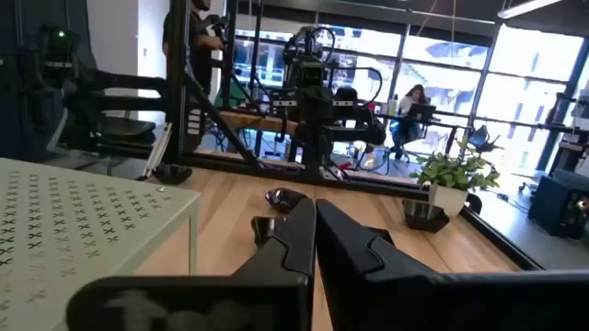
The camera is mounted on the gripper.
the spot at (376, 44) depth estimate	4.30 m
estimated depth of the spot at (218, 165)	0.79 m
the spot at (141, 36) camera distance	3.45 m
